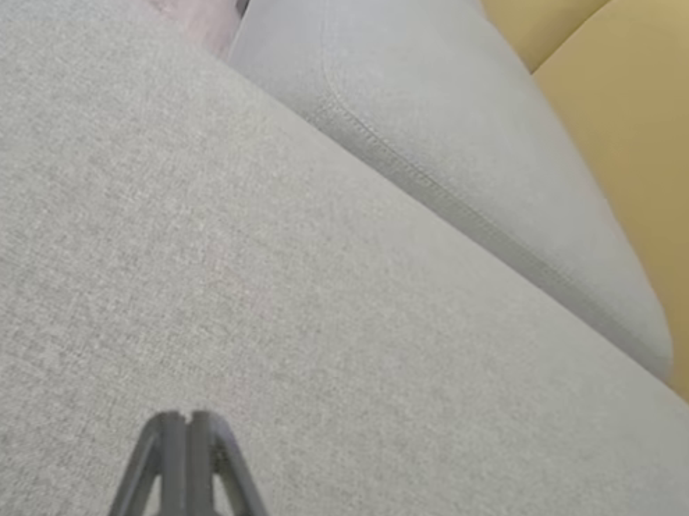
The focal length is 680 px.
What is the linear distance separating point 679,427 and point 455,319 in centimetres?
23.2

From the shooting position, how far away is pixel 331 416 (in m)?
0.239

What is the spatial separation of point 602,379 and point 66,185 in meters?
0.347

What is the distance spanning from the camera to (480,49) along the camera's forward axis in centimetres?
121.5

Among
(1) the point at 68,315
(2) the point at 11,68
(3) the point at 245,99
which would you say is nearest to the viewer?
(1) the point at 68,315

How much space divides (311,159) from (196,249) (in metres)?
0.159

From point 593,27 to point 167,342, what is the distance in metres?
1.664

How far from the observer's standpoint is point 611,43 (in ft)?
5.209

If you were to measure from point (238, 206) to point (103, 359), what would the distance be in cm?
12.2

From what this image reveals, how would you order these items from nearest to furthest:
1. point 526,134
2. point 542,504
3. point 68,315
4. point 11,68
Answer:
point 68,315, point 11,68, point 542,504, point 526,134

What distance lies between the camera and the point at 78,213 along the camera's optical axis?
0.224m

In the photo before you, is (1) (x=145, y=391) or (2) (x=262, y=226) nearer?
(1) (x=145, y=391)

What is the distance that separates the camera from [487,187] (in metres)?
0.752

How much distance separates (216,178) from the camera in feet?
0.987

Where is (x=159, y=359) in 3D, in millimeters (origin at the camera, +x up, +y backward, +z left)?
(-30, -202, 56)

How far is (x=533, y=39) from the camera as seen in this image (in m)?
1.877

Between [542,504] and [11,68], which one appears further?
[542,504]

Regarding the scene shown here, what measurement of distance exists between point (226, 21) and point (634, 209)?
1070mm

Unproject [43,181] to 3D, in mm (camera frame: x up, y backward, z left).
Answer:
(28, -222, 101)

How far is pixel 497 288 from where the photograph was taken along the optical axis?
448 mm

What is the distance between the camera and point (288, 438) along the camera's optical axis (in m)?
0.217

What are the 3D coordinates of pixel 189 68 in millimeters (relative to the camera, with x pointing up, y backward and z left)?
(102, -378, 84)

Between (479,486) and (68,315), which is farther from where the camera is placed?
(479,486)
